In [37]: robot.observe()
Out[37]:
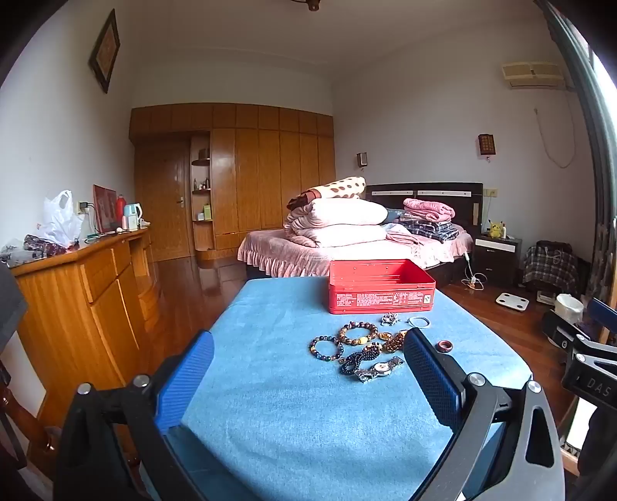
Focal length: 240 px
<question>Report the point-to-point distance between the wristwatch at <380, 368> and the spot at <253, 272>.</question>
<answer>2.36 metres.</answer>
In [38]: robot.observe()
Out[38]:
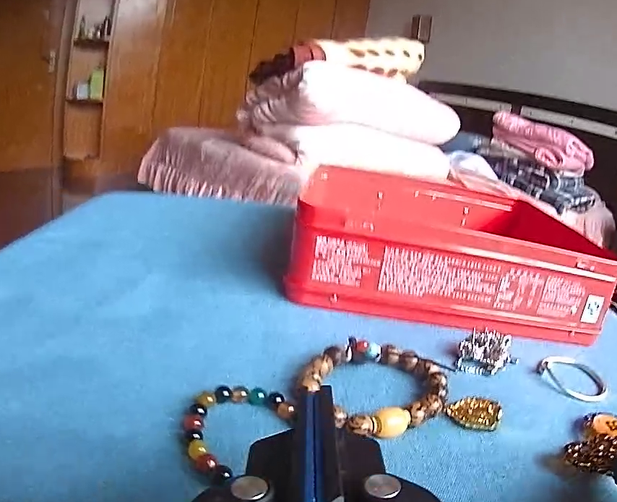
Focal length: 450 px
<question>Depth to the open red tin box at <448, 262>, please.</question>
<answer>0.28 metres.</answer>
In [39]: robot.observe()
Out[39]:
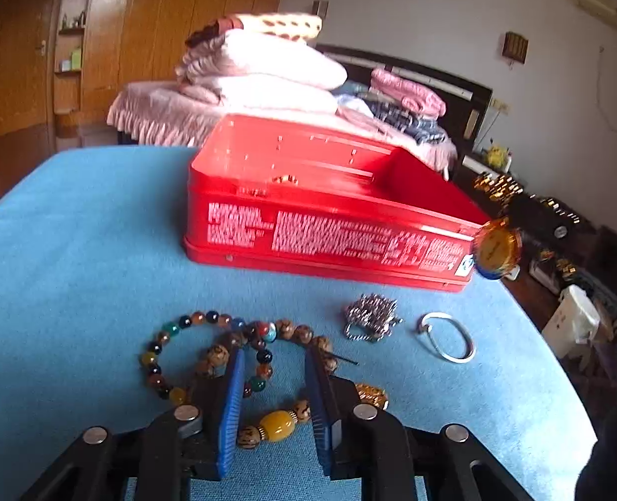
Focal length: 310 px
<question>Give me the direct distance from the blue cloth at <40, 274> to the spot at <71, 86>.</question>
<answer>3.49 metres.</answer>
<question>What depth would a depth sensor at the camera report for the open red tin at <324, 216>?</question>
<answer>0.20 metres.</answer>
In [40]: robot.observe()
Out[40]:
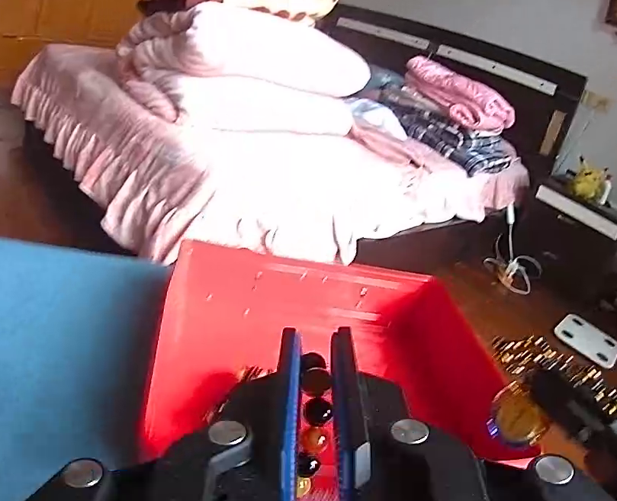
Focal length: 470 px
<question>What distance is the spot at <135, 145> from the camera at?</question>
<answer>1.08 metres.</answer>
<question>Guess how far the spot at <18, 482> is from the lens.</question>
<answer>0.21 metres.</answer>
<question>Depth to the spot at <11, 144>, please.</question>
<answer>1.99 metres.</answer>
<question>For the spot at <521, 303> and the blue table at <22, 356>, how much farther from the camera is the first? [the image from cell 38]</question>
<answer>0.09 metres.</answer>
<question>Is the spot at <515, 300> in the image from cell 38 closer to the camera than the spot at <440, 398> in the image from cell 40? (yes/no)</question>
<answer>Yes.</answer>
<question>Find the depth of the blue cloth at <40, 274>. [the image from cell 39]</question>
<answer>0.15 metres.</answer>
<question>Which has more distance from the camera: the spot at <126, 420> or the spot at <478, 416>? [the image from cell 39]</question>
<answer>The spot at <478, 416>.</answer>
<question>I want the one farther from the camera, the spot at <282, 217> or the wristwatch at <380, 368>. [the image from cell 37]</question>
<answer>The spot at <282, 217>.</answer>
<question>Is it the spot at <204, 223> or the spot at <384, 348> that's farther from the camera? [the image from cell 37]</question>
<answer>The spot at <204, 223>.</answer>
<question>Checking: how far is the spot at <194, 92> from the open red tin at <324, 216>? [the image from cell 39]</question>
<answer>1.20 metres.</answer>
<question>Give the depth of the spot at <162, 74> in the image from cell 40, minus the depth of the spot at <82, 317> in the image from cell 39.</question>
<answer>1.00 metres.</answer>
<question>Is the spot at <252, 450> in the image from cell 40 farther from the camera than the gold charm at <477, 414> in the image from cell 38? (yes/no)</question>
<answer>No.</answer>
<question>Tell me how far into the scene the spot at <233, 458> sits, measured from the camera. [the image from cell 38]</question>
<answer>0.15 metres.</answer>
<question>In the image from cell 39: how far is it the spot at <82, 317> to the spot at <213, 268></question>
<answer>0.10 metres.</answer>
